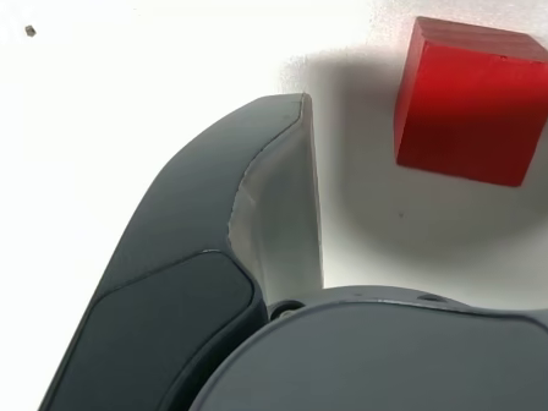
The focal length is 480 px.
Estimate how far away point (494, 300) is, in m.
0.218
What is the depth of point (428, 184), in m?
0.197
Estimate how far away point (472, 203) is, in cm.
19.8
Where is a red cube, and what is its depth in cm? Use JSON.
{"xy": [478, 89], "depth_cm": 13.7}
